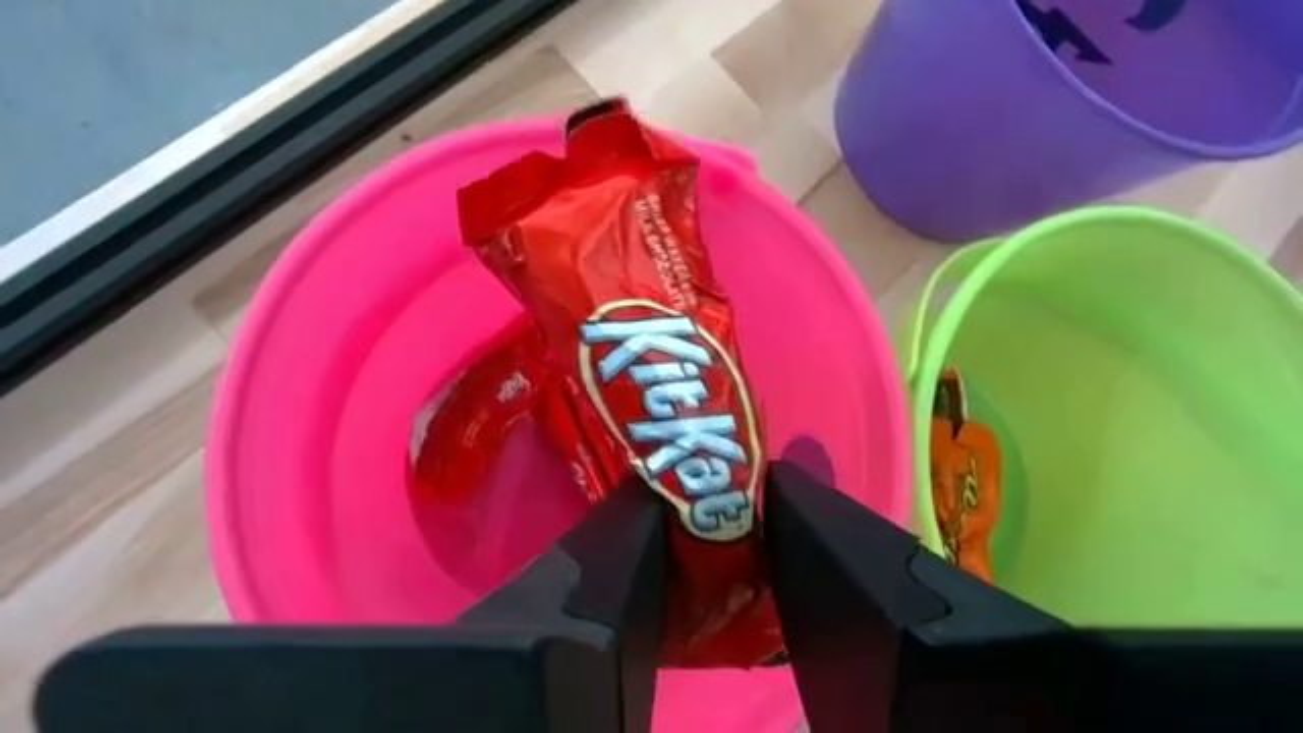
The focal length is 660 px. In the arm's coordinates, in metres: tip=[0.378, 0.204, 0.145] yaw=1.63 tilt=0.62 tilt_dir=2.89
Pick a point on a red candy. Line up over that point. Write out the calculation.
Red candy: pixel (636, 398)
Spot straight below the gripper: (718, 487)
Error right in the picture: about -0.016 m
Error up in the picture: about 0.011 m
Picture right, in the arm's axes = (cos(yaw), sin(yaw)) = (cos(1.63), sin(1.63)) = (-0.059, 0.998)
Picture up, in the arm's axes = (-sin(yaw), cos(yaw)) = (-0.998, -0.059)
Move = error right * picture right + error up * picture up = -0.016 * (-0.059, 0.998) + 0.011 * (-0.998, -0.059) = (-0.010, -0.017) m
New position = tip + move = (0.378, 0.204) + (-0.010, -0.017) = (0.368, 0.187) m
Length of the move = sqrt((-0.010)^2 + (-0.017)^2) = 0.01972 m
Already lined up (within 0.02 m)? 0.01972 < 0.02, so yes
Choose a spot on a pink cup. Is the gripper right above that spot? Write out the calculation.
Pink cup: pixel (326, 387)
Spot straight below the gripper: (718, 487)
Error right in the picture: about -0.078 m
Error up in the picture: about 0.028 m
Picture right, in the arm's axes = (cos(yaw), sin(yaw)) = (cos(1.63), sin(1.63)) = (-0.059, 0.998)
Picture up, in the arm's axes = (-sin(yaw), cos(yaw)) = (-0.998, -0.059)
Move = error right * picture right + error up * picture up = -0.078 * (-0.059, 0.998) + 0.028 * (-0.998, -0.059) = (-0.023, -0.079) m
New position = tip + move = (0.378, 0.204) + (-0.023, -0.079) = (0.355, 0.125) m
Length of the move = sqrt((-0.023)^2 + (-0.079)^2) = 0.082 m
Lined up (within 0.02 m)? 0.082 >= 0.02, so no
